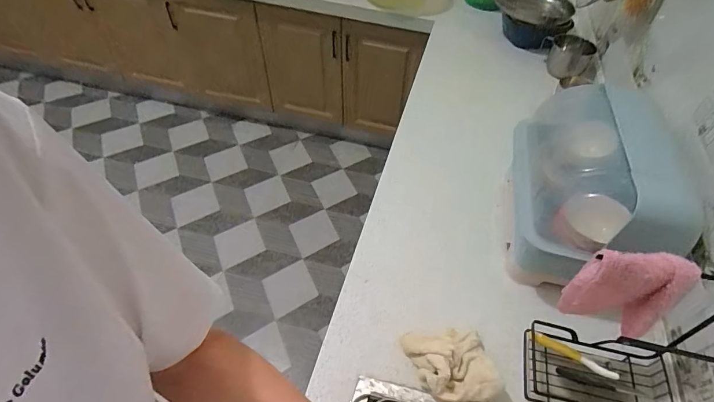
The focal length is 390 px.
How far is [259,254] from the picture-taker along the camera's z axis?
1703 mm

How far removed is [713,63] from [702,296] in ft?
1.62

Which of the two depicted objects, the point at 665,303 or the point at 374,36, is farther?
the point at 374,36

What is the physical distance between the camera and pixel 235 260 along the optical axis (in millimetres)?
1699

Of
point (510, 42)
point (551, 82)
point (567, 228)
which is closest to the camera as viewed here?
point (567, 228)

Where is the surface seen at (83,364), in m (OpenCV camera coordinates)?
(-0.158, 0.096, 0.234)

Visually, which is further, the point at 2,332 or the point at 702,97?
the point at 702,97

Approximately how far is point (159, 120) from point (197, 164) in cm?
42.6

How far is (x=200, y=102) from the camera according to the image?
223.4cm

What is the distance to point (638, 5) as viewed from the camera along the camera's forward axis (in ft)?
3.50

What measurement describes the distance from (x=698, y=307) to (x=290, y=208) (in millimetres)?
1580

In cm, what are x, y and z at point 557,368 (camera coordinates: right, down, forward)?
(34.6, 28.8, 62.8)

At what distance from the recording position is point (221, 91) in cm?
220.7

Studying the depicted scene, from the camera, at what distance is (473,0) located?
65.07 inches

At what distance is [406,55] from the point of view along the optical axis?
5.786ft

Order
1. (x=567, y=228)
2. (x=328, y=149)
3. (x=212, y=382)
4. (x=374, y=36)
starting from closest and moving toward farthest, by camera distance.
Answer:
1. (x=212, y=382)
2. (x=567, y=228)
3. (x=374, y=36)
4. (x=328, y=149)

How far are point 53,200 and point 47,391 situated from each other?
0.10 m

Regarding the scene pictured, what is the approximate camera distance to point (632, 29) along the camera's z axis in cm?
112.2

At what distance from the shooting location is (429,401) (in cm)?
61.3

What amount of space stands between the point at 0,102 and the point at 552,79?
1.45m

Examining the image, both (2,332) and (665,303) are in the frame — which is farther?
(665,303)

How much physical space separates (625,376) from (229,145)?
6.615ft

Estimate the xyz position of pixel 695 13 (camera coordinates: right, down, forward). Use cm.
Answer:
(74.0, -40.8, 80.8)
